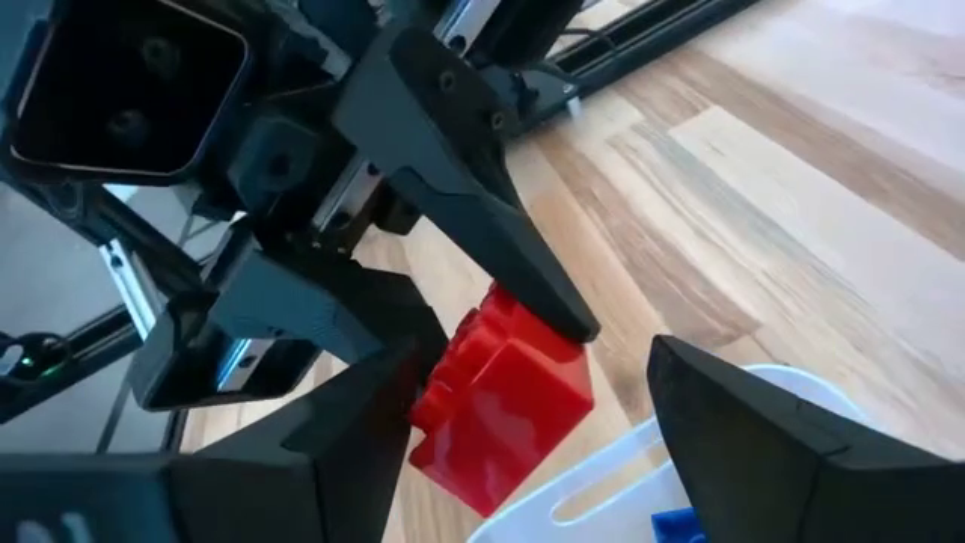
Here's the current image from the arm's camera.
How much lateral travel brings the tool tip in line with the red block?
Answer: 0.8cm left
